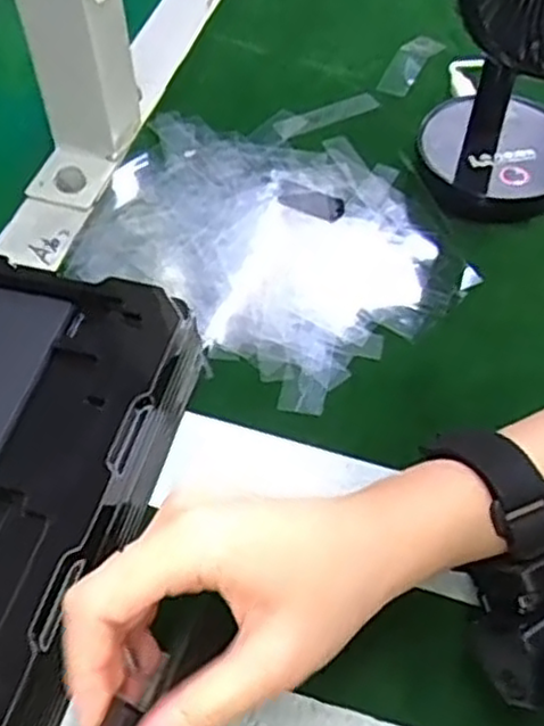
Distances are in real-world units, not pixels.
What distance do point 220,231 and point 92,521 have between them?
211mm

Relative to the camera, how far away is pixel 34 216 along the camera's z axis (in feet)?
1.515

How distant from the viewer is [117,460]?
0.318 metres

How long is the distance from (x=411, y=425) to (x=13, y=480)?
0.178m

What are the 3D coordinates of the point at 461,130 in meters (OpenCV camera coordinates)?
(0.112, -0.136, 0.476)

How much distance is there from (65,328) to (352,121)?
257 mm

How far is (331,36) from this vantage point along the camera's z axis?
591mm

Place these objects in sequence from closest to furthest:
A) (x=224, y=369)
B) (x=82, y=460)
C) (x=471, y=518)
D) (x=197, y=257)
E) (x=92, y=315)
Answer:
1. (x=471, y=518)
2. (x=82, y=460)
3. (x=92, y=315)
4. (x=224, y=369)
5. (x=197, y=257)

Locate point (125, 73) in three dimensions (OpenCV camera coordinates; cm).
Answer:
(-8.3, -16.5, 46.9)

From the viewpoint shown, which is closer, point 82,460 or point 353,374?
point 82,460

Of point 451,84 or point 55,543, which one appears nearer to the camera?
point 55,543

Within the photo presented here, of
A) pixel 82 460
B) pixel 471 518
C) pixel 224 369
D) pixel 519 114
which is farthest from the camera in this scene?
pixel 519 114

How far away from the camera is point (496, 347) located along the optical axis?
40.8cm

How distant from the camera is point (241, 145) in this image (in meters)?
0.503

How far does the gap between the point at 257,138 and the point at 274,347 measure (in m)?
0.165

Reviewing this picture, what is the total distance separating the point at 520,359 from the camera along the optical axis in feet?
1.318

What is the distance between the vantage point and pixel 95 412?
335 millimetres

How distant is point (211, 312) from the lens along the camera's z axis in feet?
1.387

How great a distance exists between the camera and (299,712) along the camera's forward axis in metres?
0.303

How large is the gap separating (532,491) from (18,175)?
0.667m

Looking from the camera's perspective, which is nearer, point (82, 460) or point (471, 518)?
point (471, 518)

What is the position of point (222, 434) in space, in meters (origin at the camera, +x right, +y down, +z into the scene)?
(-0.023, 0.034, 0.380)

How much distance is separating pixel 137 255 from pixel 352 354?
13.4 cm
